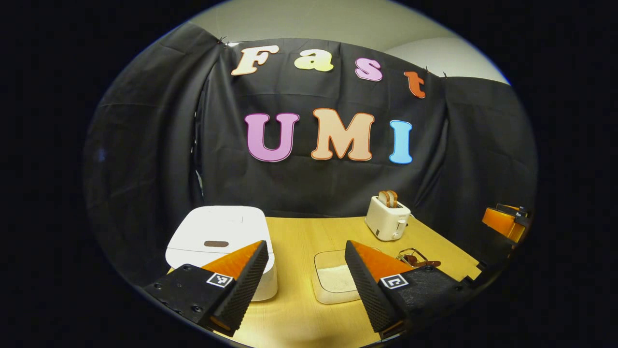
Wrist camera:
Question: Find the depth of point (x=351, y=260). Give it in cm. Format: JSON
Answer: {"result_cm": 11.6}

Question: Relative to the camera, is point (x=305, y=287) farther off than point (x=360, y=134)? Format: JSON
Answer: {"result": false}

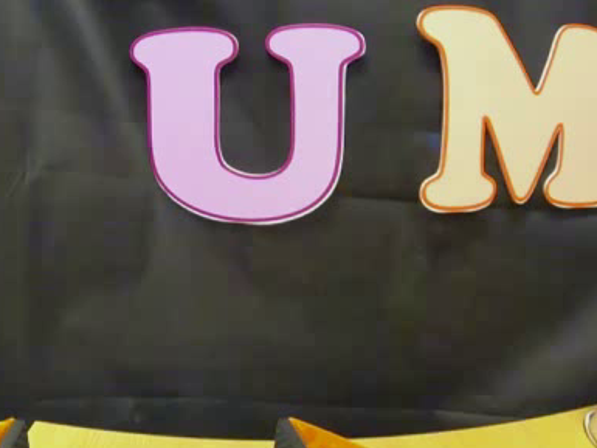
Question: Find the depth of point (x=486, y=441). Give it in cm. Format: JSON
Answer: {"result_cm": 58.3}

